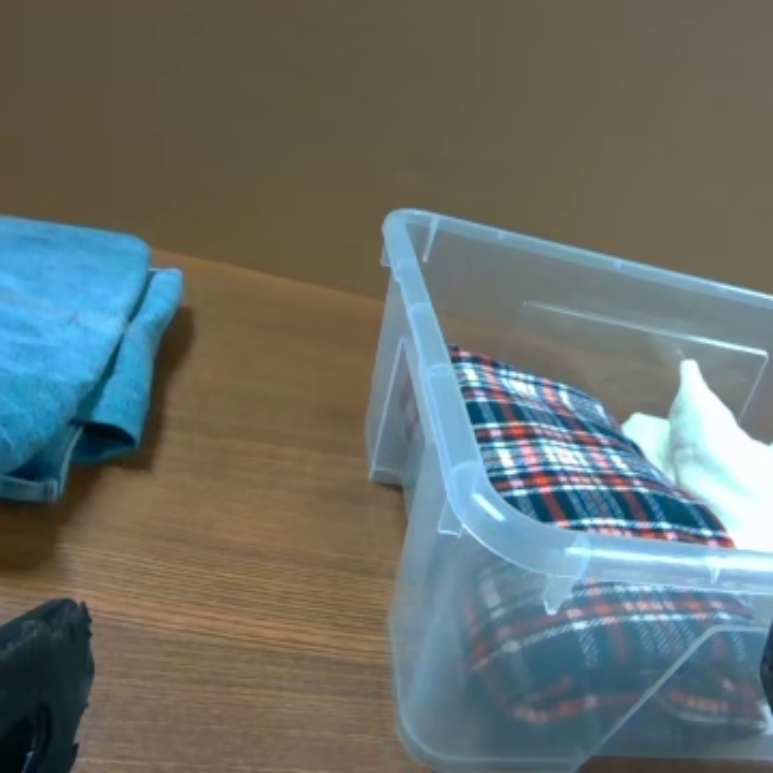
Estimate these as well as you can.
[request] How far away from the fingertips is the container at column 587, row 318?
A. 2641 mm
B. 1373 mm
C. 714 mm
D. 371 mm
[reply] D
[request] Do we move right or left to line up with the plaid garment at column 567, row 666?
A. left
B. right
[reply] B
[request] how far do I still have to push forward to be even with the plaid garment
A. 20 mm
B. 43 mm
C. 94 mm
D. 203 mm
[reply] C
